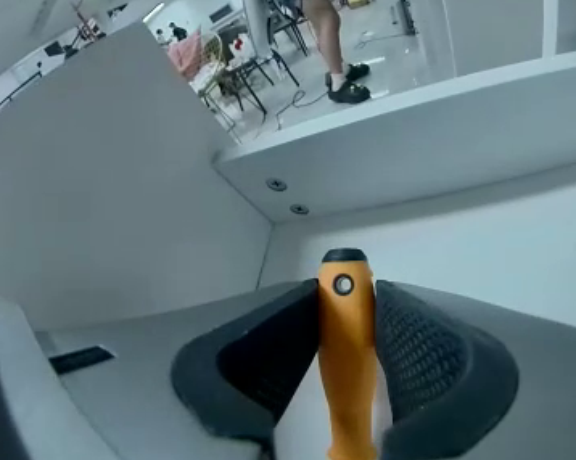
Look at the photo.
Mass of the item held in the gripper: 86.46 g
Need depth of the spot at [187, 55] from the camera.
2.06 metres.
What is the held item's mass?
86.46 g
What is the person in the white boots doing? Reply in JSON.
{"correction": "The visible person is wearing dark shoes, not white boots.", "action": "standing"}
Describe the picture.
A gripper with two dark fingers holds an orange handle inside a white compartment, with a person's leg and chairs visible in the room beyond.
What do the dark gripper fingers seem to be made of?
They seem to be made of a rubbery or plastic material.
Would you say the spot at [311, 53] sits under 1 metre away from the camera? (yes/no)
No.
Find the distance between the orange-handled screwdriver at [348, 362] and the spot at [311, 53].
2.77 metres.
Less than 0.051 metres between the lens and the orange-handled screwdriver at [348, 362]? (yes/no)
No.
